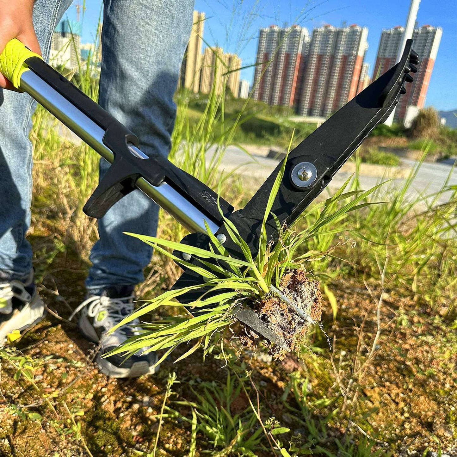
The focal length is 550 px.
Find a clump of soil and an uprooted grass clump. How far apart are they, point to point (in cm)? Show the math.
Clump of soil: pixel (288, 315), depth ≈ 73.2 cm
Uprooted grass clump: pixel (243, 283), depth ≈ 72.7 cm
Difference across the image ≈ 7.4 cm
Depth difference = 73.2 - 72.7 = 0.5 cm
Distance = √(difference across the image² + depth difference²) = √(7.4² + 0.5²) = 7.4 cm
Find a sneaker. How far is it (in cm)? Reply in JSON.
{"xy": [105, 321], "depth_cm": 100.0}
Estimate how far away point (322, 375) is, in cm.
99.3
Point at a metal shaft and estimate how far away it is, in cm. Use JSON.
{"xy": [97, 144], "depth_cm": 78.4}
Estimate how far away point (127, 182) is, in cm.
78.2
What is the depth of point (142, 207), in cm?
102.0
